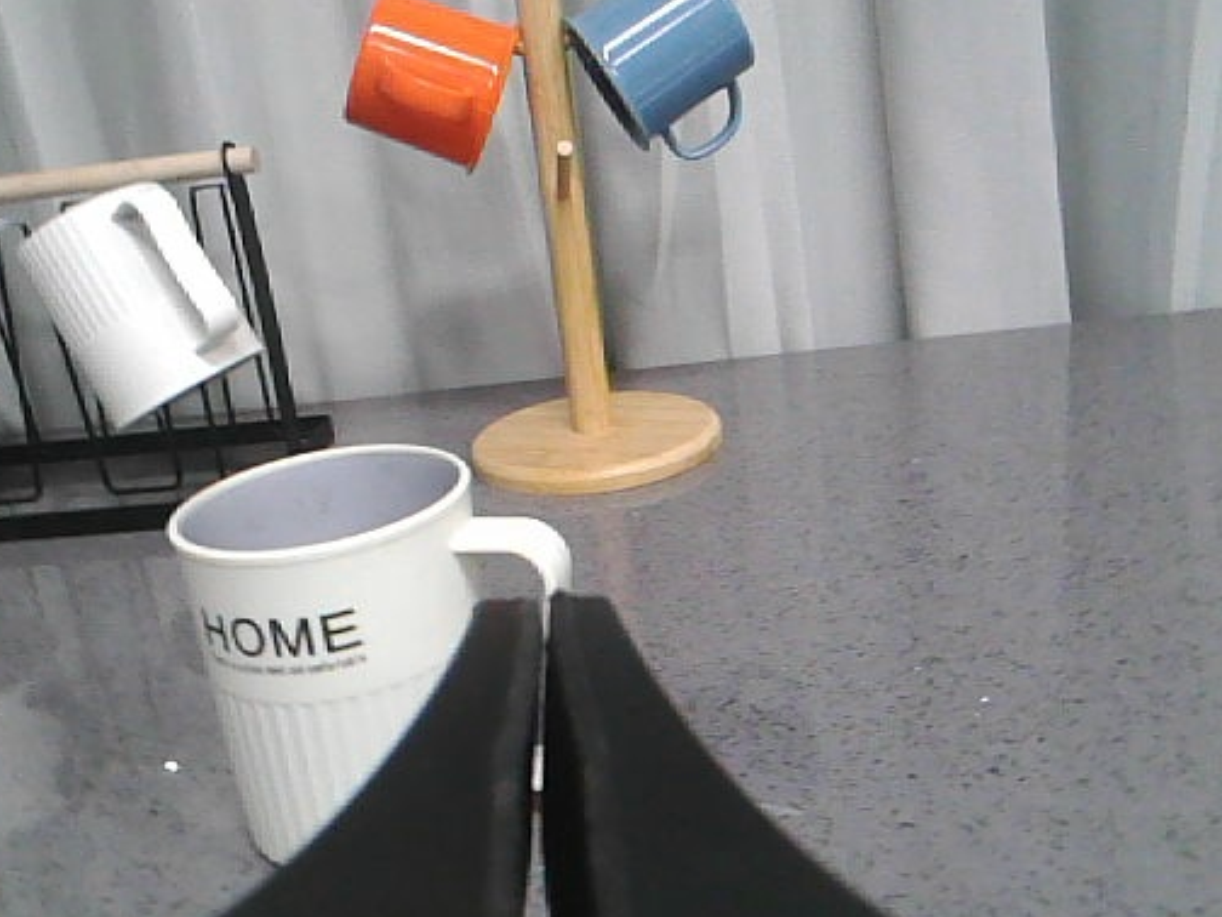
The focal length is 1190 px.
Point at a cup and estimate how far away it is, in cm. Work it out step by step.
Location: (660, 47)
Edges: (611, 105), (743, 20)
Size in pixels = √((743 - 611)² + (105 - 20)²) = 157 px
Actual size ≈ 7.4 cm
Distance = focal length × actual size / size in pixels = 1190 × 7.4 / 157 = 56.1 cm
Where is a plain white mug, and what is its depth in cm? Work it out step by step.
Location: (149, 321)
Edges: (83, 203), (188, 389)
Size in pixels = √((188 - 83)² + (389 - 203)²) = 214 px
Actual size ≈ 9.9 cm
Distance = focal length × actual size / size in pixels = 1190 × 9.9 / 214 = 55.1 cm
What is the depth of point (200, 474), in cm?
64.9
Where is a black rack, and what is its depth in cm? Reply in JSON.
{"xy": [86, 479], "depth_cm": 67.7}
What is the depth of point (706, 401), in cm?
69.5
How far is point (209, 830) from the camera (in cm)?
35.6
